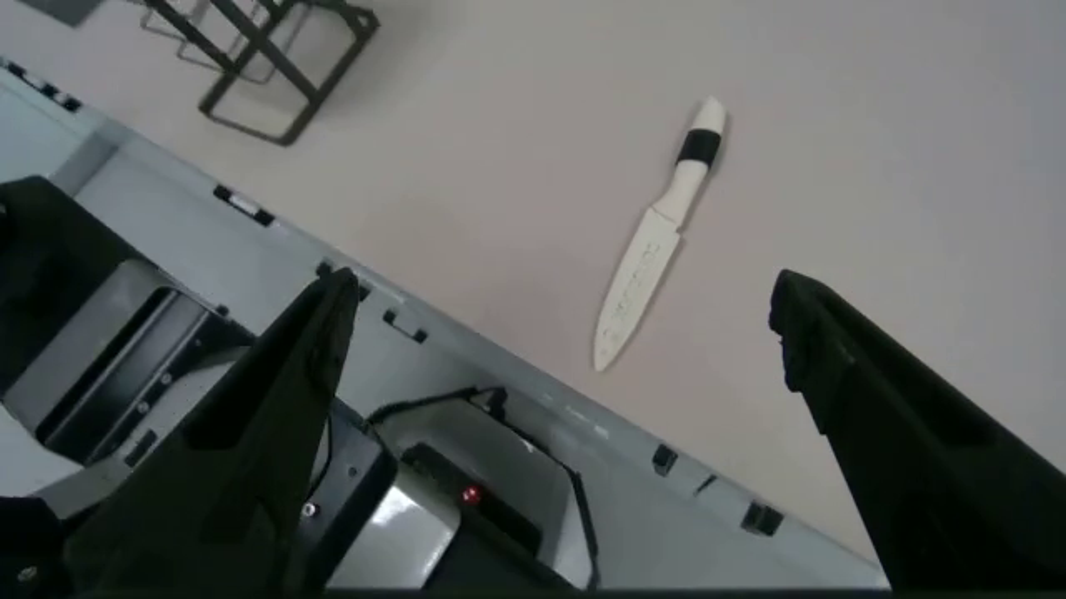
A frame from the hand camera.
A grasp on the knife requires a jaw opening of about 25mm.
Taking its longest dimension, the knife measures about 182mm.
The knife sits 324mm from the camera.
